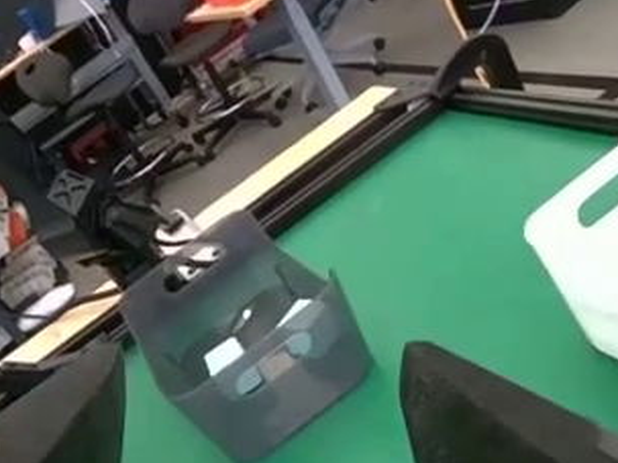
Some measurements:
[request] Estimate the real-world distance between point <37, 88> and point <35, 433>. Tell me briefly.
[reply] About 3.73 m, straight-line.
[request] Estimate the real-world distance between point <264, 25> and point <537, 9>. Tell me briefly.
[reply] About 1.27 m, straight-line.
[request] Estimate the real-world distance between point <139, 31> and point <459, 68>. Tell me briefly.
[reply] About 3.48 m, straight-line.
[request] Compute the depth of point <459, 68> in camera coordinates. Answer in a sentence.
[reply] That's 0.72 m.
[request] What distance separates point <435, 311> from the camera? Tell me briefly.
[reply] 0.48 m, roughly.
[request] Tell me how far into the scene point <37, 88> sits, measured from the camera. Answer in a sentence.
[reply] It's roughly 3.41 m from the lens.
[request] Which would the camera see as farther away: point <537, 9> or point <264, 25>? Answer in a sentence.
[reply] Point <264, 25> is further.
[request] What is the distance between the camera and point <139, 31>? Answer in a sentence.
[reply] I'd estimate 3.84 m.
